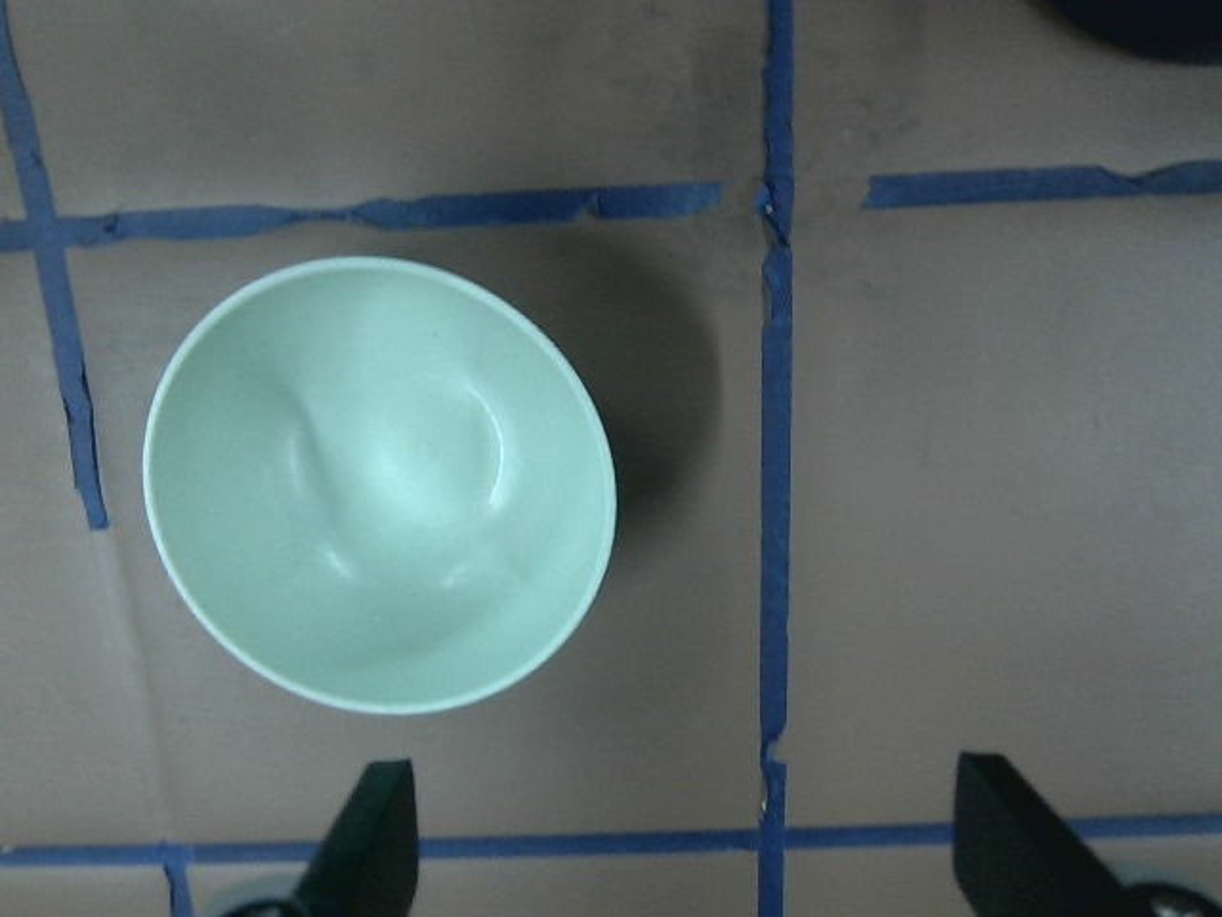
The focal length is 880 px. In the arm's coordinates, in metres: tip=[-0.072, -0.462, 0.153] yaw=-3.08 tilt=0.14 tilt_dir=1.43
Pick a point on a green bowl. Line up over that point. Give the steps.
Green bowl: at (384, 488)
Spot straight below the gripper: (662, 528)
Gap right in the image ~ -0.095 m
Gap up in the image ~ 0.018 m
Image right, in the arm's axes = (cos(yaw), sin(yaw)) = (cos(-3.08), sin(-3.08)) = (-0.998, -0.062)
Image up, in the arm's axes = (-sin(yaw), cos(yaw)) = (0.062, -0.998)
Move = gap right * image right + gap up * image up = -0.095 * (-0.998, -0.062) + 0.018 * (0.062, -0.998) = (0.096, -0.012) m
Goal = tip + move = (-0.072, -0.462) + (0.096, -0.012) = (0.024, -0.474) m
Distance to move = sqrt(0.096**2 + (-0.012)**2) = 0.097 m
Lined up before the move (within 0.02 m)? 0.097 >= 0.02, so no
